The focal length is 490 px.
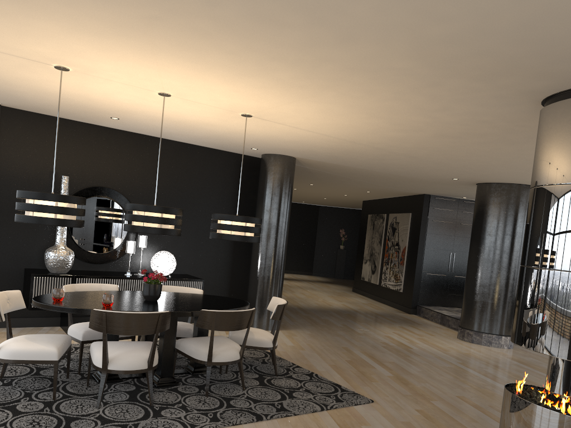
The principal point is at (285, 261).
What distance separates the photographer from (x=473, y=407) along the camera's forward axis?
4.94 meters

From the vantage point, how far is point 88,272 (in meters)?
6.55

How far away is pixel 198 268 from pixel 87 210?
184 cm

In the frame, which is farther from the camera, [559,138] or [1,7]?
[559,138]

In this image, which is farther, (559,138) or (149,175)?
(149,175)

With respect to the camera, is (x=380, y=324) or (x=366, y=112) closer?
(x=366, y=112)

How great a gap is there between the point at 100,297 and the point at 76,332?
0.45 m

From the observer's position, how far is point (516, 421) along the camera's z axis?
3605mm

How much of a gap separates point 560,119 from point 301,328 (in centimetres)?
544

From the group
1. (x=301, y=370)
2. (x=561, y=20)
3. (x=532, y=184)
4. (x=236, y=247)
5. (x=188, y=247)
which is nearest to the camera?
(x=561, y=20)

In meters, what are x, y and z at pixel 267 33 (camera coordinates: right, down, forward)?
(-0.11, -1.37, 2.96)

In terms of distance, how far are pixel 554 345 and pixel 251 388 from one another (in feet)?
8.74

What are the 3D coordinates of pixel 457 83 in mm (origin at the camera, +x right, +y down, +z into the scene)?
(1227, -1269, 3511)

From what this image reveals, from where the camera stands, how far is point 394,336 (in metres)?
8.32

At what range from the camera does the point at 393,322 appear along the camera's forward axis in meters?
9.78

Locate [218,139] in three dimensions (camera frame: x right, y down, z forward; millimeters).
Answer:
(-927, -1678, 6794)

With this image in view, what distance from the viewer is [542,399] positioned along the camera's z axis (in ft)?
11.7

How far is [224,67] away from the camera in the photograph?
3678 mm

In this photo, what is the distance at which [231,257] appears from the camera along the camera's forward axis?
26.2 feet

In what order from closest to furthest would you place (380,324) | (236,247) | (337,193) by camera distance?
(236,247) → (380,324) → (337,193)

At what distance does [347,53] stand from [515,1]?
1093 mm

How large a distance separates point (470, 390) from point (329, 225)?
1379 cm

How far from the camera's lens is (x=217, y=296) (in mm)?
5469
